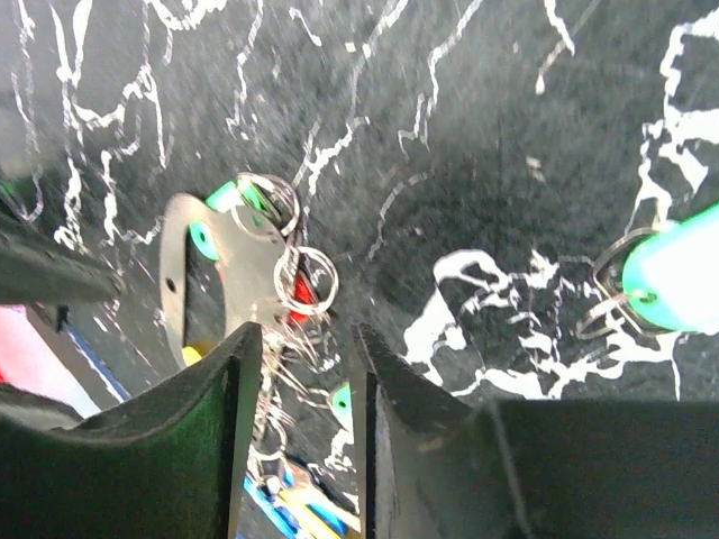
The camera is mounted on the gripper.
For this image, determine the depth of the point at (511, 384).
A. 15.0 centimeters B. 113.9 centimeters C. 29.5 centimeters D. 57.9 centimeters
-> A
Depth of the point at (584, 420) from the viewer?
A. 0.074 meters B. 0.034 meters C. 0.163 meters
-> B
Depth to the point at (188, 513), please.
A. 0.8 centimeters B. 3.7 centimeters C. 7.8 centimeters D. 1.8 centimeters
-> C
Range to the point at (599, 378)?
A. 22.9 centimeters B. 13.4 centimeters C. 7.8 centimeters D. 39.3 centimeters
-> B
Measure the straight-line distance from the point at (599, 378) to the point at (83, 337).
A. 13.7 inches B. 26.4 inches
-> A
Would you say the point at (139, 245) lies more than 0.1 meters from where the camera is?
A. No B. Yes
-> B
